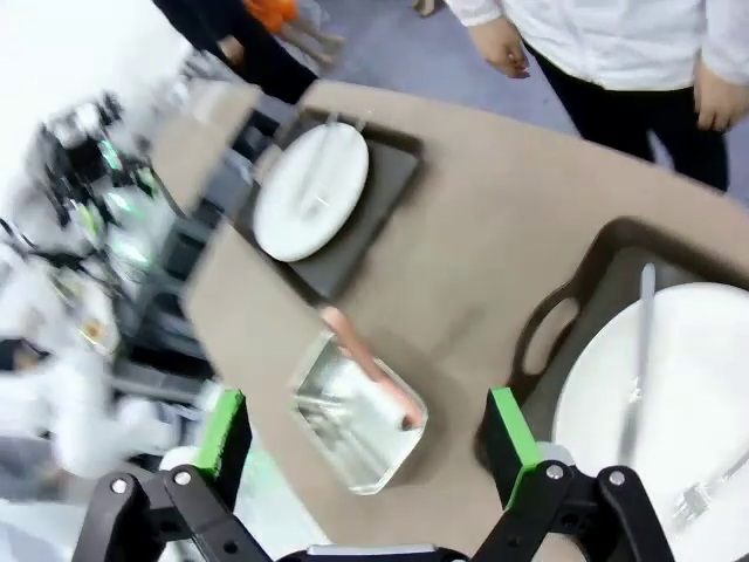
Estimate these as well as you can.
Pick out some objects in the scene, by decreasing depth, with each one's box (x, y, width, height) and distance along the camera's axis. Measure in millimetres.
white plate: [253, 123, 116, 139]; 719 mm
silver fork: [307, 117, 60, 102]; 690 mm
dark gray serving tray: [234, 109, 188, 195]; 618 mm
silver metal tray: [291, 331, 137, 164]; 508 mm
pink sausage: [321, 307, 101, 123]; 389 mm
dark gray serving tray: [509, 218, 240, 222]; 380 mm
silver knife: [618, 263, 37, 203]; 319 mm
white plate: [554, 283, 195, 279]; 285 mm
silver fork: [673, 448, 76, 84]; 259 mm

